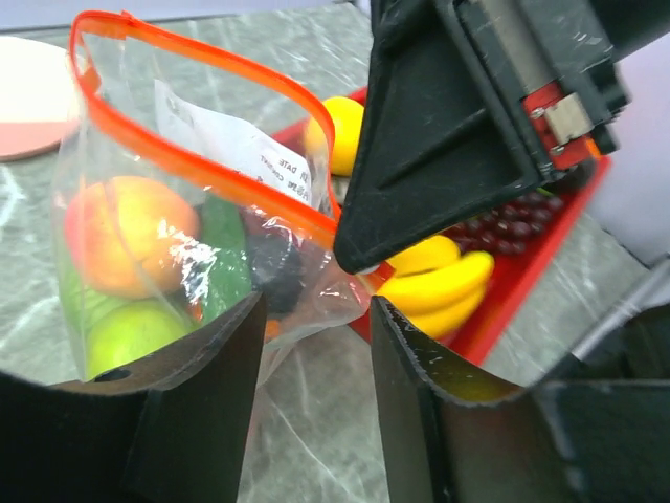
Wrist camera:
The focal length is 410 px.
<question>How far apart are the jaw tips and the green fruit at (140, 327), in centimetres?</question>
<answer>roughly 12.5 centimetres</answer>
